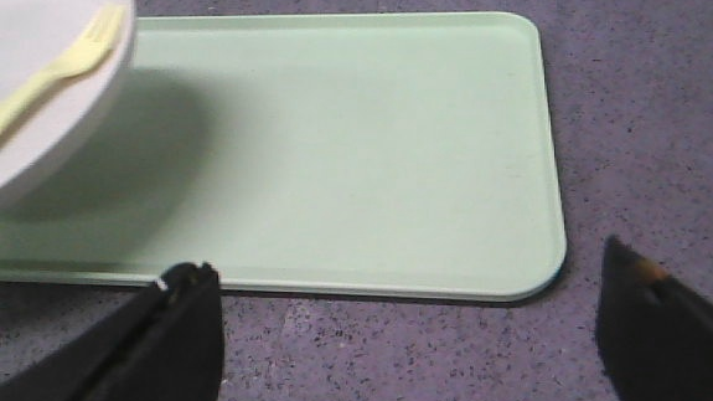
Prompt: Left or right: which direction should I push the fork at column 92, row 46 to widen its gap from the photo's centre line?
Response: left

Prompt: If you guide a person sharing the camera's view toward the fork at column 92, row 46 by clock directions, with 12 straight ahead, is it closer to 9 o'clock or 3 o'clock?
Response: 9 o'clock

